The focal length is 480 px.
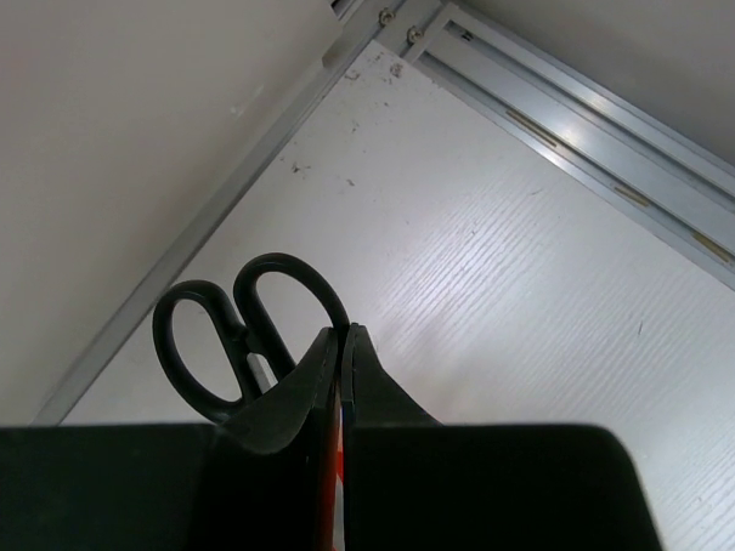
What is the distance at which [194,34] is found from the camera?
281 mm

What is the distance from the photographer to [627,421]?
283mm

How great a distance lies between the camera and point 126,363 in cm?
37.6

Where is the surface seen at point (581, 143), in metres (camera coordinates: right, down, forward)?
(0.146, -0.090, 0.326)

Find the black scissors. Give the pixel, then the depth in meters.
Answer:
(233, 331), 0.149 meters

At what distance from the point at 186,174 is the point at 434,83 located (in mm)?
193

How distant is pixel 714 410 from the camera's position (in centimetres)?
27.2

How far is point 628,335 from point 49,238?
364 mm

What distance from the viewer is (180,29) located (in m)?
0.27

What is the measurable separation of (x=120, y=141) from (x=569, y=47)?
0.980 ft

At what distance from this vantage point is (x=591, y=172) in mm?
321

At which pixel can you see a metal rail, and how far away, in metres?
(581,126), 0.328 metres

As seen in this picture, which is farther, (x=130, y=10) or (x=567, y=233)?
(x=567, y=233)

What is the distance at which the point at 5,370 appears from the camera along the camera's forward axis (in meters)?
0.35

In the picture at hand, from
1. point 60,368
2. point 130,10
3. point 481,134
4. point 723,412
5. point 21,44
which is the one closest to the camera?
point 21,44

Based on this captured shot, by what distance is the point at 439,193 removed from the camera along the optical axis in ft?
1.08

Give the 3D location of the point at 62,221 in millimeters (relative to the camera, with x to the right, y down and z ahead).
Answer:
(-192, -34, 298)

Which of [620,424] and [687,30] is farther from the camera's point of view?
[620,424]

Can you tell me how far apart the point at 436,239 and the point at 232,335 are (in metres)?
0.20
